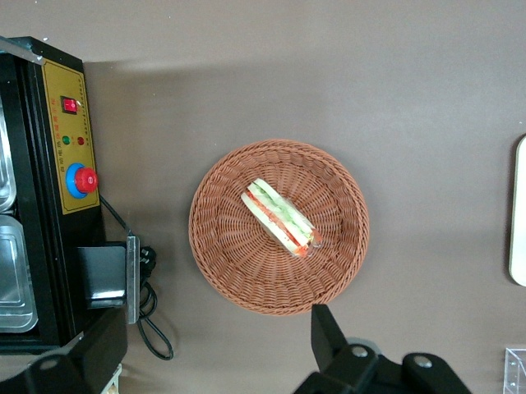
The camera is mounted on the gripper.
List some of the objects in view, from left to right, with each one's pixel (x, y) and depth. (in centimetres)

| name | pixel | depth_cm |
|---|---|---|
| clear plastic container | [7, 185] | 45.9 |
| clear plastic container | [18, 313] | 49.4 |
| black machine | [45, 120] | 45.4 |
| brown wicker basket | [230, 248] | 57.0 |
| wrapped sandwich | [280, 218] | 46.5 |

